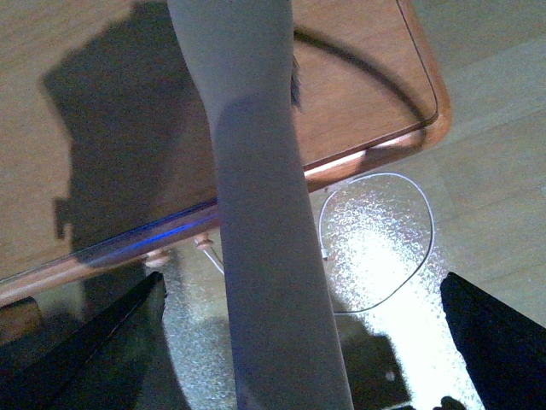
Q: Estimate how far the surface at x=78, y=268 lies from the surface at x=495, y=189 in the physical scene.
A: I'd say 26.2 inches.
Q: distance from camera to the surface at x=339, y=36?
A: Looks like 5.9 inches.
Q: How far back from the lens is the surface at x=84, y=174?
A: Approximately 6.7 inches.
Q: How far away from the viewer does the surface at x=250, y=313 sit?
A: Looks like 3.4 inches.
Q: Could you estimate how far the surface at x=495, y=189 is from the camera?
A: I'd estimate 23.9 inches.
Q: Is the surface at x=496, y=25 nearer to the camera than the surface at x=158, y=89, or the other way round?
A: It's the surface at x=158, y=89.
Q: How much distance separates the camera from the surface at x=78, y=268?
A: Looks like 6.6 inches.
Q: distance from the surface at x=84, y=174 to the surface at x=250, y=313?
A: Looks like 5.1 inches.
